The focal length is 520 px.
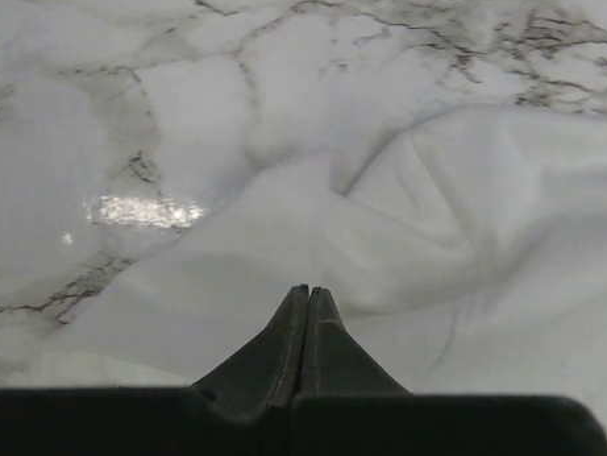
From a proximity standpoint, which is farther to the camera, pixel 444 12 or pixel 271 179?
pixel 444 12

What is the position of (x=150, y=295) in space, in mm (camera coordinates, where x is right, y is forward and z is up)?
(-57, 197, -26)

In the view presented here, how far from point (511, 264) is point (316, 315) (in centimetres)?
12.3

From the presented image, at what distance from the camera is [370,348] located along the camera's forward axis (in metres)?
0.19

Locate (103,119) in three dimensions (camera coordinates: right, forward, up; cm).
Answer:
(-7.8, 20.6, 4.3)

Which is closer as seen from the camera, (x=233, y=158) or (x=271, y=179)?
(x=271, y=179)

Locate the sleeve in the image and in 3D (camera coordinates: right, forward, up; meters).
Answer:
[499, 216], at (0.082, 0.210, 0.005)

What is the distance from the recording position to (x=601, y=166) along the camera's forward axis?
201 millimetres

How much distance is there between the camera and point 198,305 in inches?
7.77

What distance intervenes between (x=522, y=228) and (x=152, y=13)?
6.77 inches

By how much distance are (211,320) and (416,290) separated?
0.08 meters

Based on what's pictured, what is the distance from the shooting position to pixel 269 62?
0.21 m

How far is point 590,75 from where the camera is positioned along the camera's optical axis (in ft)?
0.70

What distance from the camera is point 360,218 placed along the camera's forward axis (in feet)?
0.68

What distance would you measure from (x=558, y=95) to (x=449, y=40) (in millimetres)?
53

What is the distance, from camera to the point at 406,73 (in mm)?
210

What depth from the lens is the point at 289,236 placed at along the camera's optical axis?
185 millimetres
